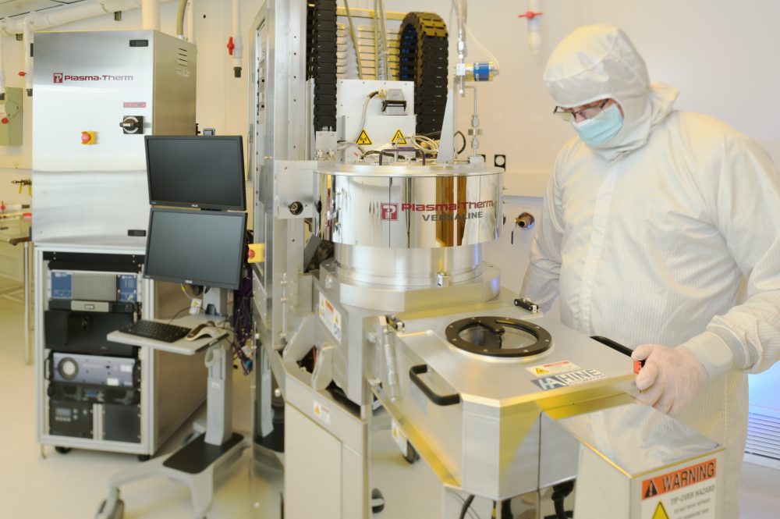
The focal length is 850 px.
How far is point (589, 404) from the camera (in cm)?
196.1
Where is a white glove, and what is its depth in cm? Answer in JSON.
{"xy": [668, 377], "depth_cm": 210.2}
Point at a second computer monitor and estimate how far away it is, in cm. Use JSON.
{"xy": [196, 247], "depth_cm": 350.6}
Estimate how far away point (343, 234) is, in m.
2.493
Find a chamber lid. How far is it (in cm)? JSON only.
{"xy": [498, 336], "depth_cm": 220.8}
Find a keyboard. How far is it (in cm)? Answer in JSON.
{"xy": [156, 331], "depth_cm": 346.8}
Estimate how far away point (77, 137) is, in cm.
393.0
